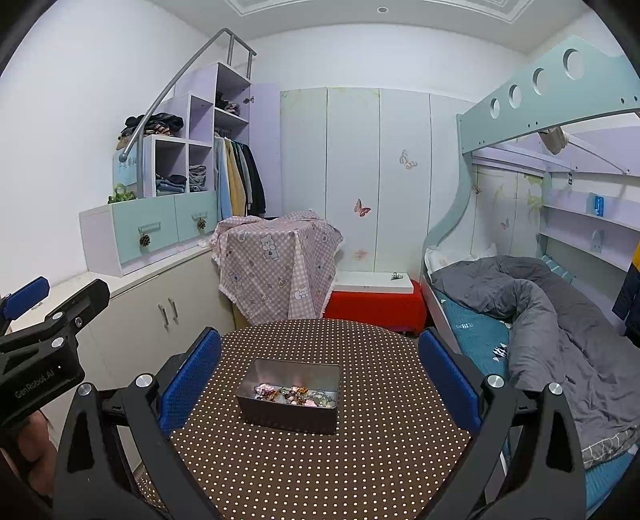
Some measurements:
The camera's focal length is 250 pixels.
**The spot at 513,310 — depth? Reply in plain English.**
It's 93.7 centimeters away.

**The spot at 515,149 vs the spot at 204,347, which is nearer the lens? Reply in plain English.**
The spot at 204,347, I think.

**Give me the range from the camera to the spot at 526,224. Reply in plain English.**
Roughly 153.8 centimeters.

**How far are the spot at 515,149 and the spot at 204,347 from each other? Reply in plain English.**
roughly 182.1 centimeters

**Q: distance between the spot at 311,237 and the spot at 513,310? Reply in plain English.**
They're about 117.9 centimeters apart.

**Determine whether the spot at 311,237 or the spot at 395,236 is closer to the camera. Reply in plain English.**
The spot at 311,237, I think.

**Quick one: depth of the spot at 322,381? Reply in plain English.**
The depth is 38.0 centimeters.

